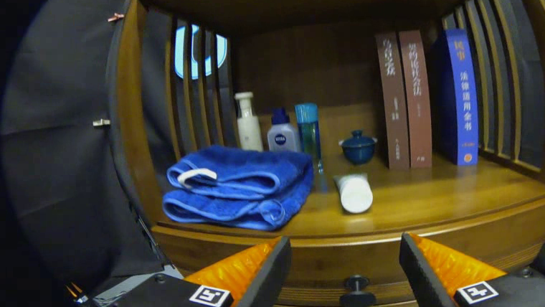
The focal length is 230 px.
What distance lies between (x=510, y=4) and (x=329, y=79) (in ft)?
3.022

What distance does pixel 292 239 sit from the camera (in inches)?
9.09

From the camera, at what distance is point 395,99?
0.338 m

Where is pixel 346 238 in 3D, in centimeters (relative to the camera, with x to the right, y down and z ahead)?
(6.8, 9.8, 21.0)

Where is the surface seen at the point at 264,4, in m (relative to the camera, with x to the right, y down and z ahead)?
(-0.042, -0.324, 0.371)

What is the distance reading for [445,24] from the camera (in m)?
0.368

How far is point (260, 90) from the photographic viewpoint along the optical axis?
581 mm

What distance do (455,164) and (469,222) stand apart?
0.641 feet

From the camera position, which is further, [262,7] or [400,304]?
[262,7]

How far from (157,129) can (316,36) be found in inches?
34.30

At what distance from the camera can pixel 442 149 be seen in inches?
14.84

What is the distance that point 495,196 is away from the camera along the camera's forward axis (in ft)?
0.591

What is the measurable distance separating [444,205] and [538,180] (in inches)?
6.49

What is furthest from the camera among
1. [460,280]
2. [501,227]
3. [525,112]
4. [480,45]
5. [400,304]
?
[525,112]

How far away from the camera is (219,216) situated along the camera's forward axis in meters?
0.263

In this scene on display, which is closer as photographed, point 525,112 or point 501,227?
point 501,227

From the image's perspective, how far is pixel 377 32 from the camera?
45.7 centimetres
